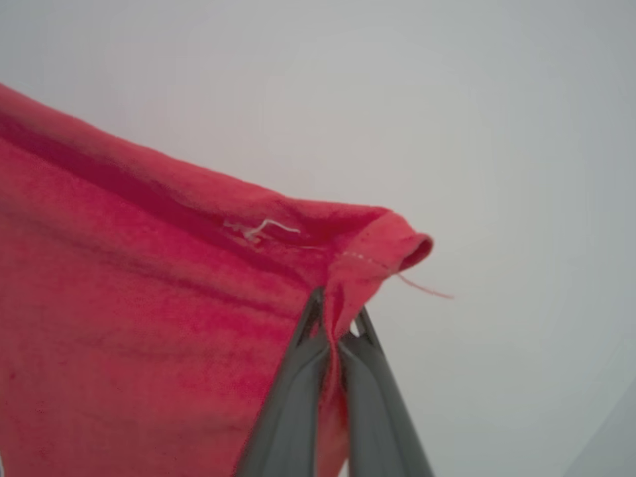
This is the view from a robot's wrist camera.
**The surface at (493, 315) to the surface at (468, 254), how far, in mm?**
roughly 74 millimetres

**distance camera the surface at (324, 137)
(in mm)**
roughly 339 millimetres

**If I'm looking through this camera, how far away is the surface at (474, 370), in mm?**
roughly 357 millimetres

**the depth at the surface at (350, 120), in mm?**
roughly 332 millimetres

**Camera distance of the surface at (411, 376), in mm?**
roughly 349 millimetres

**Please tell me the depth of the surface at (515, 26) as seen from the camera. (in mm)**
roughly 308 millimetres

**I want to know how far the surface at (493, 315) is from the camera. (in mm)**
roughly 357 millimetres

